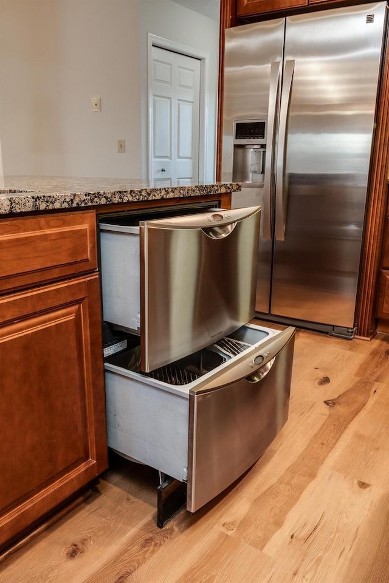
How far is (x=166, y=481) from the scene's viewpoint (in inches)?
50.3

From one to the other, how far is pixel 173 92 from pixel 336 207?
261 cm

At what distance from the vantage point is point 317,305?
2748mm

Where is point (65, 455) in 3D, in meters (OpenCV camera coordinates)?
(-0.33, 0.42, 1.22)

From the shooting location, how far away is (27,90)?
284 centimetres

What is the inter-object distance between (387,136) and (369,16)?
1.90ft

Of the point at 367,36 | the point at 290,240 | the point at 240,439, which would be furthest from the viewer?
the point at 290,240

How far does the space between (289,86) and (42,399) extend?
2153 mm

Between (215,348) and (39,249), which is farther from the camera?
(215,348)

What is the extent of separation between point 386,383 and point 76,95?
8.54 ft

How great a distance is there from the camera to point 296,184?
8.69 feet

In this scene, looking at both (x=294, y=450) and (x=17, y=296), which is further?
(x=294, y=450)

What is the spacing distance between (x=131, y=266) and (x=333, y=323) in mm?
1803

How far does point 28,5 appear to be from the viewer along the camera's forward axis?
2.76 m

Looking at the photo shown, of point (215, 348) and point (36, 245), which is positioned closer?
point (36, 245)

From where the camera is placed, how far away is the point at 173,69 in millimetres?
4457

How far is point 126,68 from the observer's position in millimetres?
3459

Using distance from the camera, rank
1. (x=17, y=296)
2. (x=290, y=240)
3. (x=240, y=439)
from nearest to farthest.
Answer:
1. (x=17, y=296)
2. (x=240, y=439)
3. (x=290, y=240)

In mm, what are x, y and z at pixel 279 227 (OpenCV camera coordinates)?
(491, -371, 2732)

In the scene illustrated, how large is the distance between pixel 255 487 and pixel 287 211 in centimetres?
168

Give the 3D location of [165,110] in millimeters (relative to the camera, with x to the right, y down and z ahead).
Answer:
(-278, -1706, 4453)

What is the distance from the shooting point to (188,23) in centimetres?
451

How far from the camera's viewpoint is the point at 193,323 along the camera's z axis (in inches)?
53.3
